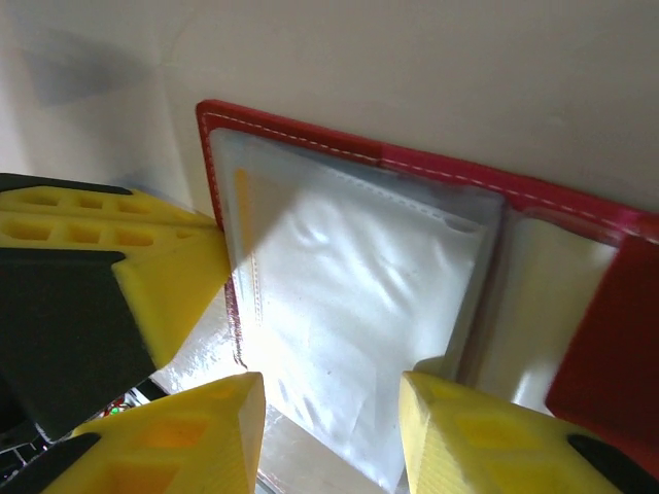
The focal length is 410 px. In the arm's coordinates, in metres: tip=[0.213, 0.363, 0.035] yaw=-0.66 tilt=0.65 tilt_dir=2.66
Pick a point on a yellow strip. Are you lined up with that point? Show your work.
Yellow strip: at (242, 206)
Spot straight below the gripper: (362, 359)
Error right in the picture: about -0.040 m
Error up in the picture: about 0.031 m
Picture right, in the arm's axes = (cos(yaw), sin(yaw)) = (cos(-0.66), sin(-0.66)) = (0.790, -0.613)
Picture up, in the arm's axes = (-sin(yaw), cos(yaw)) = (0.613, 0.790)
Move = error right * picture right + error up * picture up = -0.040 * (0.790, -0.613) + 0.031 * (0.613, 0.790) = (-0.013, 0.049) m
Target = tip + move = (0.213, 0.363) + (-0.013, 0.049) = (0.200, 0.412) m
Distance to move = sqrt((-0.013)^2 + 0.049^2) = 0.051 m
Lined up (within 0.02 m)? 0.051 >= 0.02, so no
